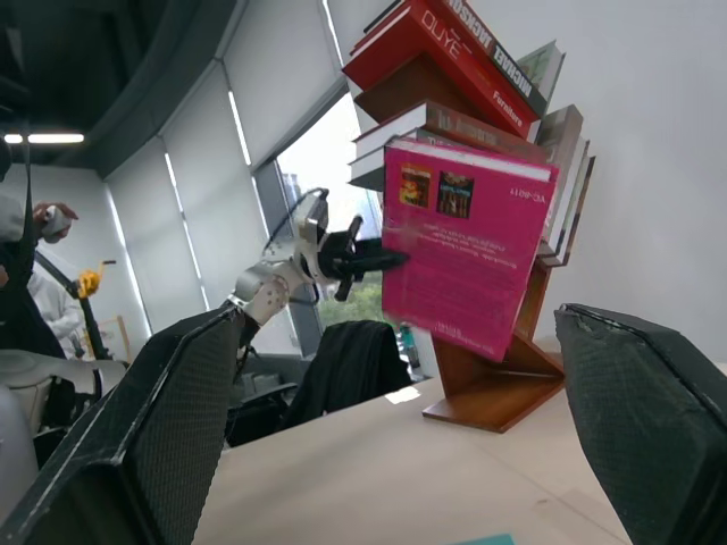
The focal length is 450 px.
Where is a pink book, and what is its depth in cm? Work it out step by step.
Position in the image: (466, 209)
Endpoints: (384, 232), (532, 265)
Size in pixels = √((532 − 384)² + (265 − 232)²) = 152 px
Real size ≈ 16.2 cm
Distance from the camera = focal length × real size / size in pixels = 450 × 16.2 / 152 = 48.0 cm
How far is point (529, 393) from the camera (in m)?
0.634
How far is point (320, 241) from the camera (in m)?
0.553
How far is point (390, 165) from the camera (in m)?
0.473
